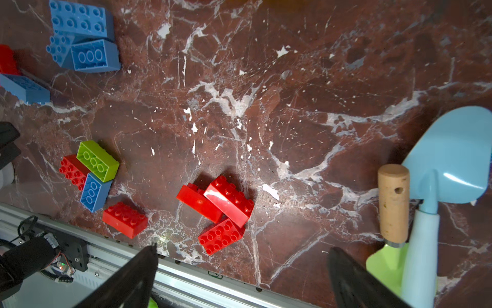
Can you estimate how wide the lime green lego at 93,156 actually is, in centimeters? Maybe 4 cm.
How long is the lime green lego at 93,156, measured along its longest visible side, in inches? About 3 in.
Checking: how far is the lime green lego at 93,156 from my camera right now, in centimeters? Estimated at 29 cm.
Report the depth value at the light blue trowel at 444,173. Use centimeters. Roughly 17 cm from the viewpoint.
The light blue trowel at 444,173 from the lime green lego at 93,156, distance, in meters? About 0.46 m, straight-line.
